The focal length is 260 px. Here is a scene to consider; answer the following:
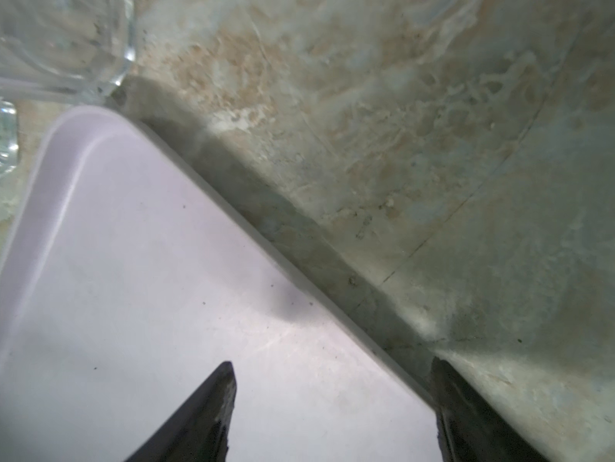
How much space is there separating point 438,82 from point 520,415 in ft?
0.394

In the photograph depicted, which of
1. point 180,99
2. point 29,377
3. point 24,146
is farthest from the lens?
point 29,377

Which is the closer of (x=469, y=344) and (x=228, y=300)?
(x=469, y=344)

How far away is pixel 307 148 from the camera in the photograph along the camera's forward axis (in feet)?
0.325

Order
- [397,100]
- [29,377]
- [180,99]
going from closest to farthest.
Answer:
[397,100], [180,99], [29,377]

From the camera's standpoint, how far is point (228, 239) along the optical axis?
0.382 ft

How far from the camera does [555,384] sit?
89 mm

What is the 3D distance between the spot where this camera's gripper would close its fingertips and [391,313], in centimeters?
3.3

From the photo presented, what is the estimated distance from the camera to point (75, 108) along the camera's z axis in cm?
11.9

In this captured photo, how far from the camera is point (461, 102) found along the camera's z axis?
0.266 ft

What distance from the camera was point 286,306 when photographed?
114 mm

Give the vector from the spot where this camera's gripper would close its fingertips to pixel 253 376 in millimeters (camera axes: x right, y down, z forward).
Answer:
(-32, 15, 31)

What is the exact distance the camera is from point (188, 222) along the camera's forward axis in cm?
12.0

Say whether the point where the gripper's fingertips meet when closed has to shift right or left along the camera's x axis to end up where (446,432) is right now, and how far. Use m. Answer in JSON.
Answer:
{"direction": "right", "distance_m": 0.037}

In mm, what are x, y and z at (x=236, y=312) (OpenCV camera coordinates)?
(-32, 34, 122)

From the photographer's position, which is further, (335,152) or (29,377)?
(29,377)

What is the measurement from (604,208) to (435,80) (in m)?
0.067

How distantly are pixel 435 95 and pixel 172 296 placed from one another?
0.136 meters

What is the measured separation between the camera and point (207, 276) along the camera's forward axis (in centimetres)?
12.2

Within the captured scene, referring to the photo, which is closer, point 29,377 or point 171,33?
point 171,33

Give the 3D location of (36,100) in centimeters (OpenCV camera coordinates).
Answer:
(-12.4, -5.6, 13.1)

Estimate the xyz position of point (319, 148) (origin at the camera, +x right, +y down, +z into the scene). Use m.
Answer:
(0.005, -0.029, 0.098)

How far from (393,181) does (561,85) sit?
0.184 ft

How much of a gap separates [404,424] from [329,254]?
0.075 metres

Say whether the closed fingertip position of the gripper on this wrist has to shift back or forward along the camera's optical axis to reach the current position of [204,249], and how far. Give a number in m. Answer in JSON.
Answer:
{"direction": "forward", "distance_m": 0.026}

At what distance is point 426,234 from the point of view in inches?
3.65
